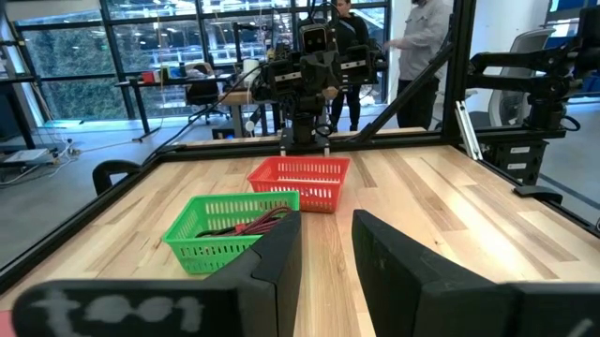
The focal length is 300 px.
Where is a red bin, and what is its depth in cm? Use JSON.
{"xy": [303, 172], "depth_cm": 58.5}
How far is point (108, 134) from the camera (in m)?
4.396
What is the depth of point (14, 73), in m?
3.678
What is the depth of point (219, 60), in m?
3.972
